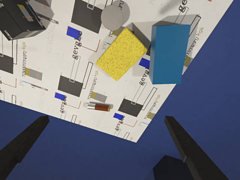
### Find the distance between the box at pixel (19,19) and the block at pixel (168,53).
28.1 cm

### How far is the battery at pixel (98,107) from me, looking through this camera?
37.2 cm

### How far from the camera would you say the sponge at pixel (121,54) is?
29.0 cm

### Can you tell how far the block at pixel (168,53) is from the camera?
26.4 cm

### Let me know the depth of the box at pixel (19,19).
23.0 cm

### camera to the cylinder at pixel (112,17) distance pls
25.8 cm

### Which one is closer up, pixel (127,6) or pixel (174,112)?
pixel (127,6)

